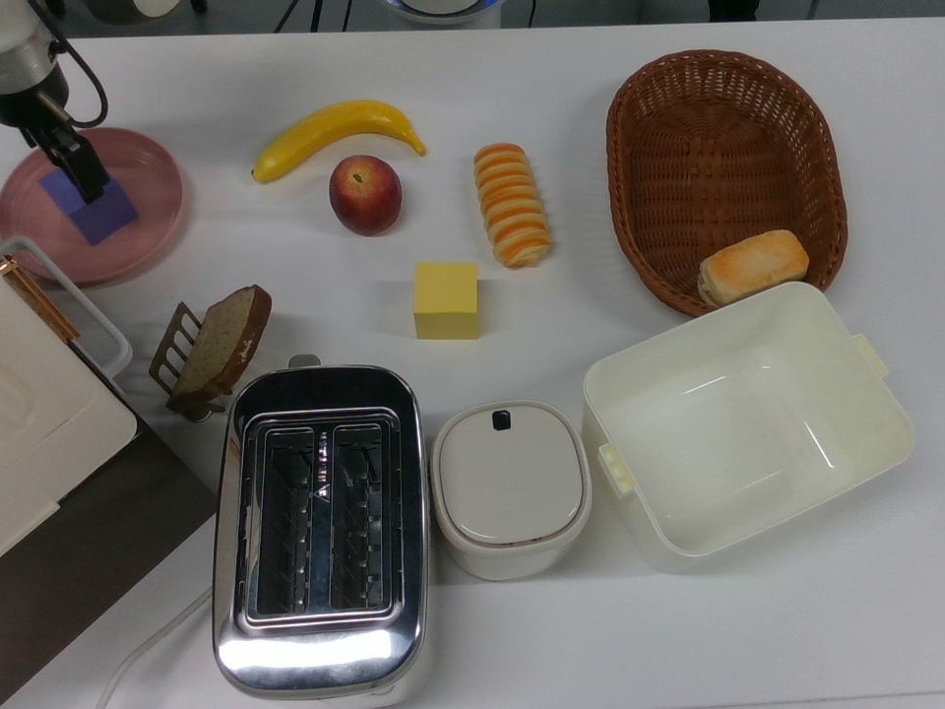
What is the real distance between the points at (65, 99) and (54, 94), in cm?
1.9
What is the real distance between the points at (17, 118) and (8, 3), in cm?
12.8
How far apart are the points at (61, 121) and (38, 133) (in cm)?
3.2
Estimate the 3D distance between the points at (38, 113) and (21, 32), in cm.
9.5
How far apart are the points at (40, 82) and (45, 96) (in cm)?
1.5
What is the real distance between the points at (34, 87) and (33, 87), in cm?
0.1
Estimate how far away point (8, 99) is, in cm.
75.1
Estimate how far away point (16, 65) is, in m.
0.717
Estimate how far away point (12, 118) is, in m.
0.774
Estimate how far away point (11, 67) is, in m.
0.715
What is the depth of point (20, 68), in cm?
72.1
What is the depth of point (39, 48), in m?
0.728
